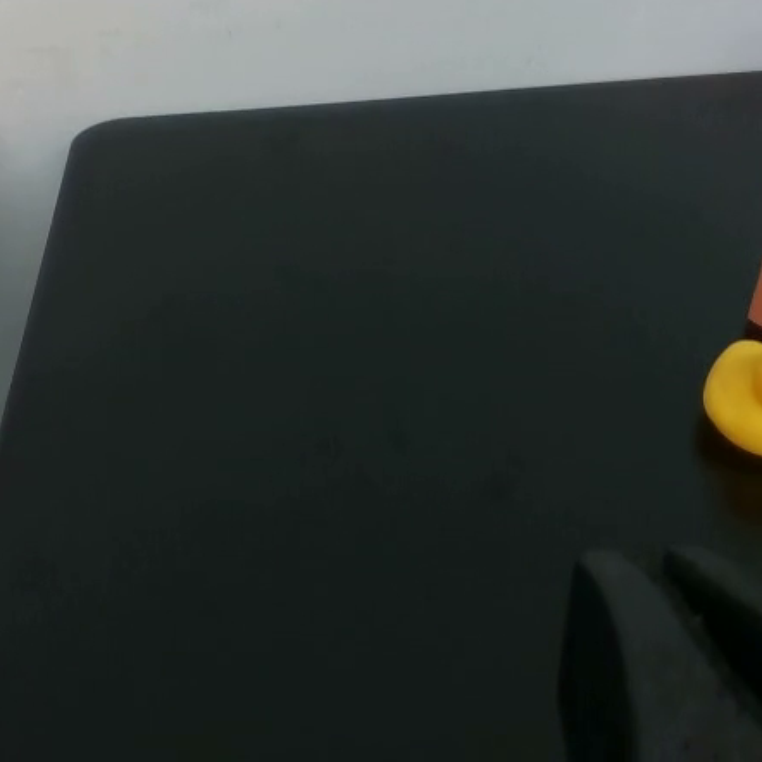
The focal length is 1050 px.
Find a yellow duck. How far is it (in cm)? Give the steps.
Pixel: (755, 397)
Endpoints: (749, 340), (749, 454)
Apparent span = 454 - 340 = 114 px
True span ~ 5.0 cm
Distance = focal length * true span / apparent span = 1050 * 5.0 / 114 = 46.1 cm
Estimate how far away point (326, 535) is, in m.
0.416
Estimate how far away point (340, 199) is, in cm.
61.9
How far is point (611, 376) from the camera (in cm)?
47.9
